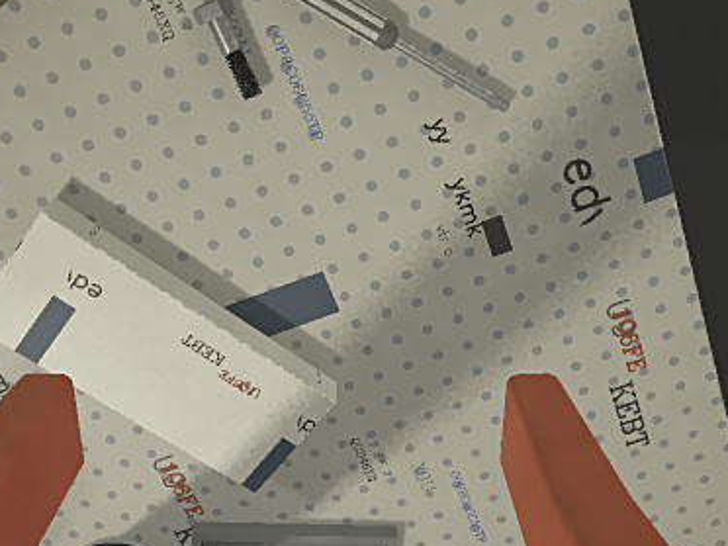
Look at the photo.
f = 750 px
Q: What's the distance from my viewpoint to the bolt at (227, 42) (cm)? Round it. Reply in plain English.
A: 39 cm, roughly.
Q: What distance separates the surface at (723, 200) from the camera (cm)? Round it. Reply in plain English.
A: Roughly 129 cm.
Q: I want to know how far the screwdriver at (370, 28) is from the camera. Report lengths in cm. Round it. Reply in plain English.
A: It's 39 cm away.
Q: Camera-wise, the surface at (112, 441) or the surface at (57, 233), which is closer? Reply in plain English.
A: That would be the surface at (57, 233).
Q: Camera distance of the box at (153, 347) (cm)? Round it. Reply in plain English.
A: Roughly 45 cm from the viewpoint.
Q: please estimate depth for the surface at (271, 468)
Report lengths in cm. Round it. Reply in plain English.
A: The surface at (271, 468) sits about 49 cm away.
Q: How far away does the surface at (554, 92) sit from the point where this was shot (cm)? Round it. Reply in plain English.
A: About 42 cm.
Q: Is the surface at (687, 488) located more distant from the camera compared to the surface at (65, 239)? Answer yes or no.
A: yes
